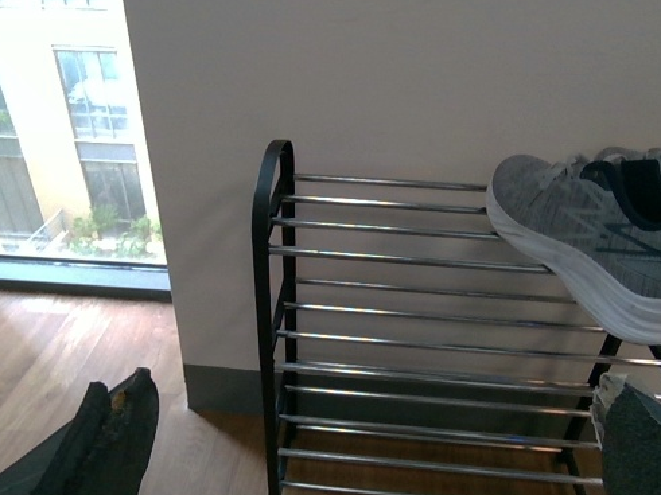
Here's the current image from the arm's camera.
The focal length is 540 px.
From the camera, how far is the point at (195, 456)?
82.2 cm

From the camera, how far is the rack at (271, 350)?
56.2 cm

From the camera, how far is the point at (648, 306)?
36.3 cm

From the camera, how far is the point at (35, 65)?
109.3 cm

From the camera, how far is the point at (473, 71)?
55.0 cm

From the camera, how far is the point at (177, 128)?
62.5 cm

